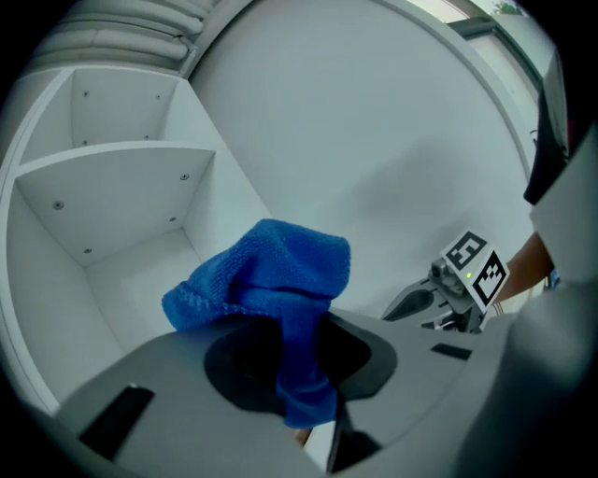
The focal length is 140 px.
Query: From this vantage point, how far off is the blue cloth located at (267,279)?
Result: 8.1 centimetres or so.
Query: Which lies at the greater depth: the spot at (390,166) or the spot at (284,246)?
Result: The farther one is the spot at (390,166).
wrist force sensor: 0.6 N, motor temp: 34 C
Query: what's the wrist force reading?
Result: The wrist force sensor reads 0.6 N.
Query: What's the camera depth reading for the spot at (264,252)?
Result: Depth: 8.2 centimetres.
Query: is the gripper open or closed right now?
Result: It's closed, pinching something soft between its jaws.
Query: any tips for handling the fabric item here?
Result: Keep a firm pinch on it and move slowly so the loose ends don't snag on the shelf edges.
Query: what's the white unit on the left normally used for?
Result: It's a shelving unit, normally used for storing or displaying things.
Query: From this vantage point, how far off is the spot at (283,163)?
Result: I'd say 49.4 centimetres.
